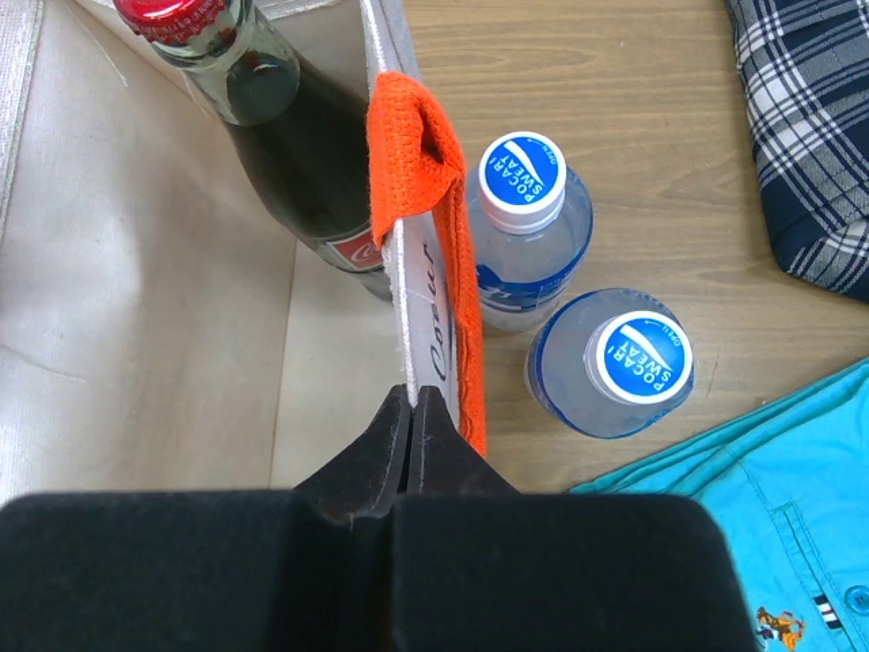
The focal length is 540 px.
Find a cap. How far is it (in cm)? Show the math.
Pixel: (523, 169)
Edges: (522, 132), (522, 234)
Size in the image = 234 − 132 = 102 px
Real size ≈ 3.4 cm
Depth = focal length × real size / size in the image = 540 × 3.4 / 102 = 18.0 cm
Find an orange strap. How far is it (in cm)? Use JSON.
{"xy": [417, 163], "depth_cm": 13.5}
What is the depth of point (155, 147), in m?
0.24
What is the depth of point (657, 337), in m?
0.17
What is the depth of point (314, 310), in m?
0.40
